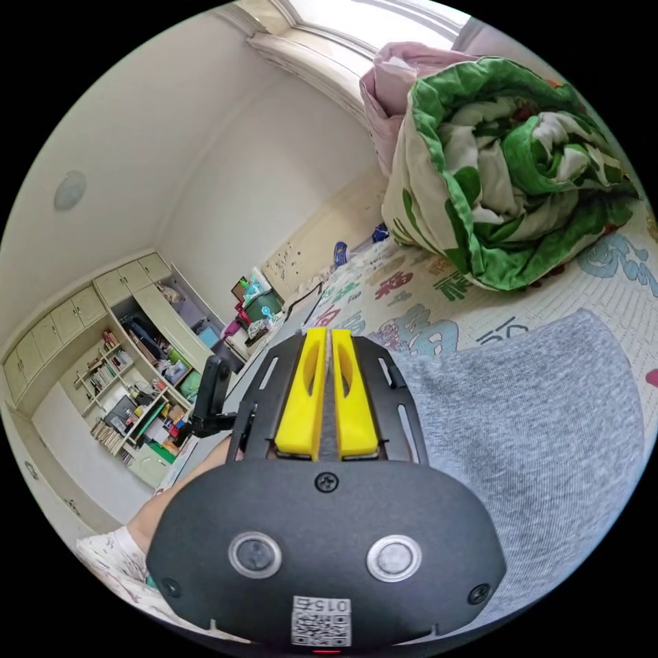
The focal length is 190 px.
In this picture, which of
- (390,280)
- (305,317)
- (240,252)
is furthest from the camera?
(240,252)

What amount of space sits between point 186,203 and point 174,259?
106.5 cm

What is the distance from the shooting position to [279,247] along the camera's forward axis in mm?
2384

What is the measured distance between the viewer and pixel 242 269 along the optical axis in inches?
104.13

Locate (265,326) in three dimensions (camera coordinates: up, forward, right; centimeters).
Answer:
(7.1, 232.2, -78.3)

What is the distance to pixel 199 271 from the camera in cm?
281.3

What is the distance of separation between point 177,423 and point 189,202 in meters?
3.488

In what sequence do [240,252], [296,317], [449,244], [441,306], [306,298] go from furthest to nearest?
[240,252]
[306,298]
[296,317]
[441,306]
[449,244]

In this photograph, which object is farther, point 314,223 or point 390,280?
point 314,223

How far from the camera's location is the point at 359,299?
2.356ft

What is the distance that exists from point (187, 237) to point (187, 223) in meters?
0.252

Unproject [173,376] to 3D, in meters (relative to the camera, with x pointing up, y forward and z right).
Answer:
(-0.681, 2.382, -2.390)

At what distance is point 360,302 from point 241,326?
2569mm

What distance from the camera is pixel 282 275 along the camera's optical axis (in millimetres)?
2531

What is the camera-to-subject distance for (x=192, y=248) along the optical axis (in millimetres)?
2637

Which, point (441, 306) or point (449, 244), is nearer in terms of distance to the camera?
point (449, 244)

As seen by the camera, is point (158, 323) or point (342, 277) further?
point (158, 323)

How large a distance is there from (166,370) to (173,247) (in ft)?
7.251

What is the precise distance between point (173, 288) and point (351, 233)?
3261mm

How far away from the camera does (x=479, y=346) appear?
213mm

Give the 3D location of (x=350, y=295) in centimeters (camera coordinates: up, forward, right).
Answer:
(16.4, 85.6, 9.7)

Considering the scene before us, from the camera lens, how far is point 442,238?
0.245 meters

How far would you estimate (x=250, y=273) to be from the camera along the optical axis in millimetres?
2642
